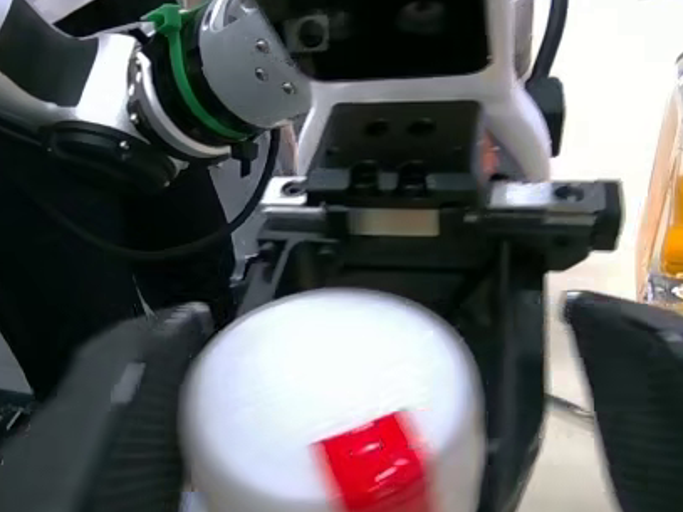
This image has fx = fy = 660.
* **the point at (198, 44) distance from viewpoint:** 26.0 cm.
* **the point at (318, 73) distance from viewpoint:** 14.6 cm.
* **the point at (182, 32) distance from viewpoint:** 26.5 cm.
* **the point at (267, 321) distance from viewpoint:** 9.1 cm.
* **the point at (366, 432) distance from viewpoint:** 7.7 cm.
